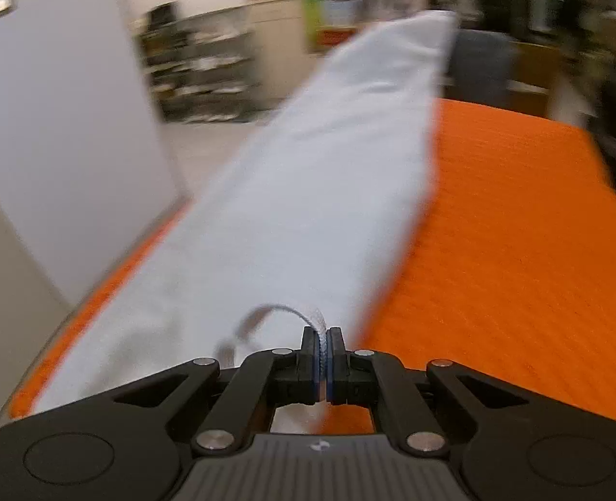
(1) distance the point at x=336, y=74 and the point at x=306, y=102
[inches]
Solution: 4.4 inches.
(2) what depth is the point at x=163, y=405 at
[inches]
Solution: 2.6 inches.
(3) How far off is the point at x=306, y=102 from whoever took this picture? [inches]
Solution: 24.5 inches.
(4) Distance of the point at x=96, y=101 from the lens? [inches]
Solution: 49.2 inches.
(5) What's the depth of the point at x=38, y=298 in this frame? [inches]
Solution: 46.7 inches.
